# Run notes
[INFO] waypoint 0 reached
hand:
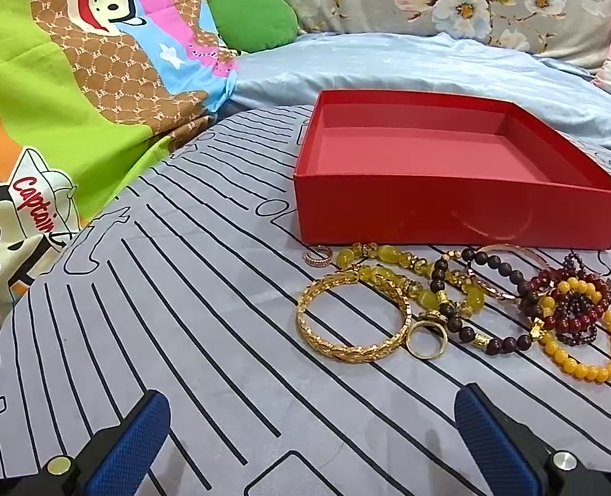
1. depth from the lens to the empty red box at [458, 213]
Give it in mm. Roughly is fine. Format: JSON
{"value_mm": 200}
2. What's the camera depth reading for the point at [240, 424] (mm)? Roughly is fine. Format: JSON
{"value_mm": 135}
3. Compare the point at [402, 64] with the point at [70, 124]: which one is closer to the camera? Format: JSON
{"value": "point at [70, 124]"}
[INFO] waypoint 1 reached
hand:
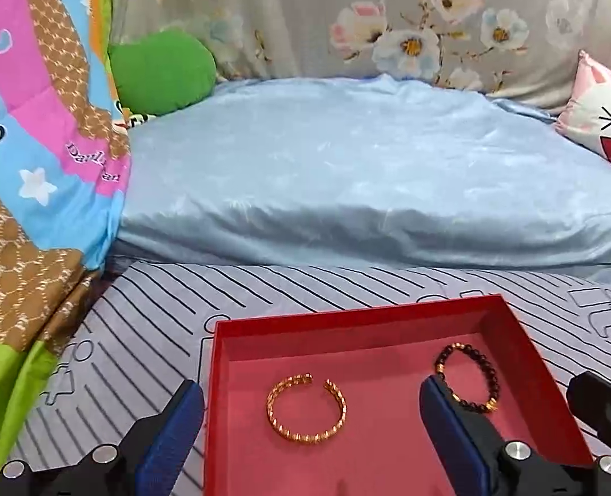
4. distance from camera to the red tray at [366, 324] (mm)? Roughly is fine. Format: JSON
{"value_mm": 269}
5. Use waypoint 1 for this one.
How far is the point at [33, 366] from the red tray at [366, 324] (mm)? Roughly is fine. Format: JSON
{"value_mm": 335}
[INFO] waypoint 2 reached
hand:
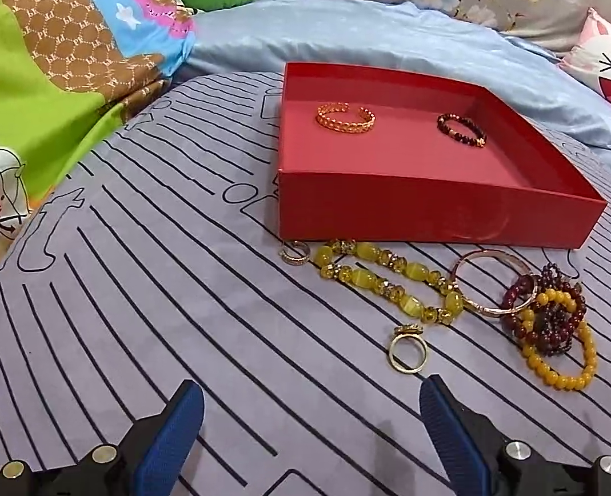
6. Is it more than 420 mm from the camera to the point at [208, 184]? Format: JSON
{"value": false}
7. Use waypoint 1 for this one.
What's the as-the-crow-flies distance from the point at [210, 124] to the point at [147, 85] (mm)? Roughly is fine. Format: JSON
{"value_mm": 289}
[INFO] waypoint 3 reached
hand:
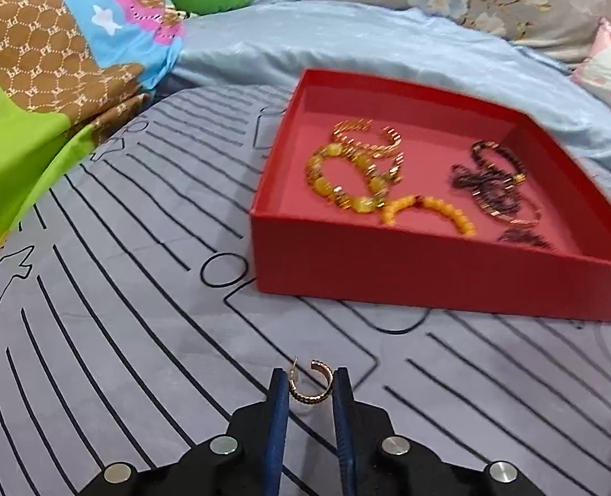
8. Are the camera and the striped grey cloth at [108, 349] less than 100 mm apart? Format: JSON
{"value": false}
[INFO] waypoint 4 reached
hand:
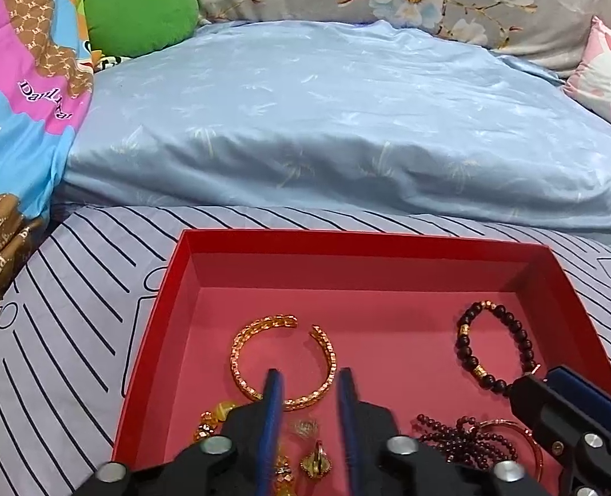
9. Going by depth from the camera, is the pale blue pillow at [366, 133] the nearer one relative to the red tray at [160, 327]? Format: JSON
{"value": false}
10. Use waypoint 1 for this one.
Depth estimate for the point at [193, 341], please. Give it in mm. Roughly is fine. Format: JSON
{"value_mm": 300}
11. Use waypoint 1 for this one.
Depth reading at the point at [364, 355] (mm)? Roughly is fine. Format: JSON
{"value_mm": 281}
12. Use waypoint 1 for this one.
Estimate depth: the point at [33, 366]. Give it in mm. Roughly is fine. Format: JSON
{"value_mm": 267}
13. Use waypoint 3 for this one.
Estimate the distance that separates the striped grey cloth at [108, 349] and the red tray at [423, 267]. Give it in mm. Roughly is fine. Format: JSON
{"value_mm": 150}
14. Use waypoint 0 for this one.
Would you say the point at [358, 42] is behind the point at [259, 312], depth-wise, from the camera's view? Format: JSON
{"value": true}
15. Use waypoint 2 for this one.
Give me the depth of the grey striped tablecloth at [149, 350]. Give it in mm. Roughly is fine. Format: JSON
{"value_mm": 159}
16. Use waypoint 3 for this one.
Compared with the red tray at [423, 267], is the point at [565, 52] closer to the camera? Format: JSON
{"value": false}
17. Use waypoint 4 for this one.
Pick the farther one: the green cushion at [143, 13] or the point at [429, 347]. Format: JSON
{"value": "green cushion at [143, 13]"}
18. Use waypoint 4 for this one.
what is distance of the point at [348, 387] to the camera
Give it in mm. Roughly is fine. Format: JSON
{"value_mm": 102}
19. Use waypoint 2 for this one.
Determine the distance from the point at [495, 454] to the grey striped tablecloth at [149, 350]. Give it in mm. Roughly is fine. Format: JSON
{"value_mm": 157}
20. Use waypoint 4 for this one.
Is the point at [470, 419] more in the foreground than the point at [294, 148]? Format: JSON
{"value": true}
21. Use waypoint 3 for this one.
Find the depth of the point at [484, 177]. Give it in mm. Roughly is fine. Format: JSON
{"value_mm": 265}
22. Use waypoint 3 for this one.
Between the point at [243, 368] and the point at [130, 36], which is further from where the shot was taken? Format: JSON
{"value": "point at [130, 36]"}
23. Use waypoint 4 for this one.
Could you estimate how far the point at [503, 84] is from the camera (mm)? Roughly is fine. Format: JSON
{"value_mm": 634}
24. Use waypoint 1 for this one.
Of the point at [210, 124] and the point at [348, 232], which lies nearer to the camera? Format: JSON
{"value": "point at [348, 232]"}
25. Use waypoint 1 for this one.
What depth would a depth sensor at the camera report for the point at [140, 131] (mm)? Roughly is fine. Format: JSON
{"value_mm": 750}
